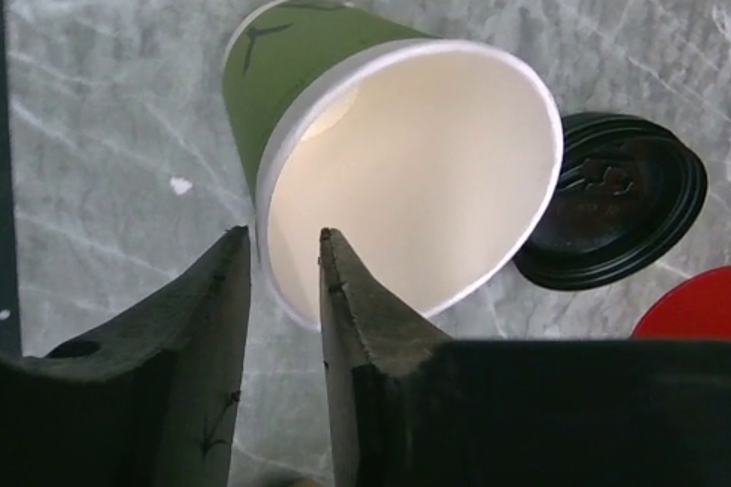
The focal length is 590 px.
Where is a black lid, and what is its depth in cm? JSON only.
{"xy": [631, 188], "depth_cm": 27.9}
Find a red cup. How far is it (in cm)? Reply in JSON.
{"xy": [724, 304], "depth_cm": 32.2}
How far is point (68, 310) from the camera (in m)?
0.294
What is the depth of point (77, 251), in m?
0.279
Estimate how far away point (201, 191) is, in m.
0.273
